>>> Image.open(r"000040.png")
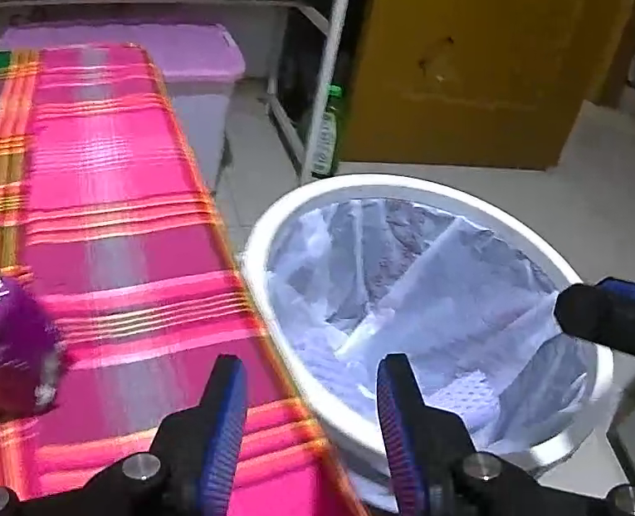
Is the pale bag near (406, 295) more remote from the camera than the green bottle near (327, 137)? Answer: no
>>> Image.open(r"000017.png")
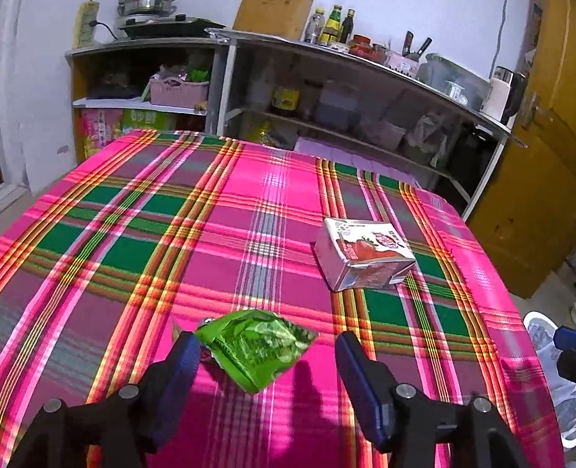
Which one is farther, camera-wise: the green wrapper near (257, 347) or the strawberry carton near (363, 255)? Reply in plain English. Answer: Probably the strawberry carton.
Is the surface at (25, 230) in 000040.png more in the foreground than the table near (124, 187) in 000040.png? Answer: yes
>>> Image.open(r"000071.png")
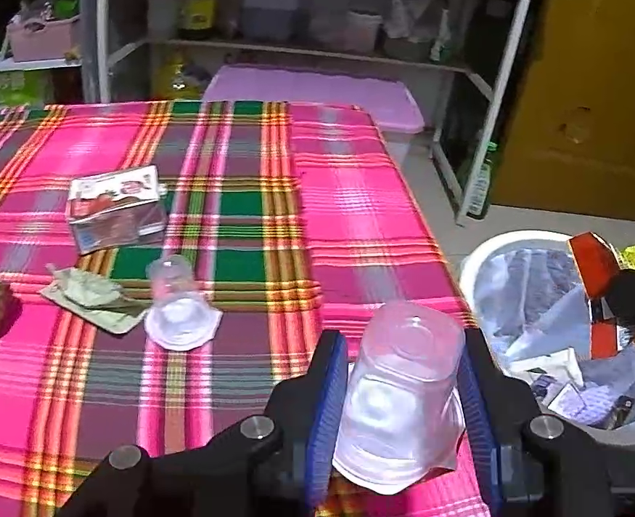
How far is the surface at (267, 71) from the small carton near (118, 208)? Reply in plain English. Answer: Around 102 centimeters.
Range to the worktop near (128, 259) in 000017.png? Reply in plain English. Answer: That's 19 centimeters.
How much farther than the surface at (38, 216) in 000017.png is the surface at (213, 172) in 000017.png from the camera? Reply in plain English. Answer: I'd say 13 centimeters.
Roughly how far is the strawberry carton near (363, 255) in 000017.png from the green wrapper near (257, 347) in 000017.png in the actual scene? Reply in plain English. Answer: That's roughly 12 centimeters.
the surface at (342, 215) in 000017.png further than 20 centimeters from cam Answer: yes
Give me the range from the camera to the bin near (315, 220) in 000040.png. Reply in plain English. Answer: Somewhere near 36 centimeters.
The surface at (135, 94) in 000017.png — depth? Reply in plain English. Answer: I'd estimate 92 centimeters.
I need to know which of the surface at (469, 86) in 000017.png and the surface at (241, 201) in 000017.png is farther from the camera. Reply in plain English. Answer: The surface at (469, 86) in 000017.png is farther.
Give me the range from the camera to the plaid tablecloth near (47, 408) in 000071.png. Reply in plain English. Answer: Somewhere near 21 centimeters.
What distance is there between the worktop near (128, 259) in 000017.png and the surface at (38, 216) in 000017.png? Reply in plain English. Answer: About 13 centimeters apart.
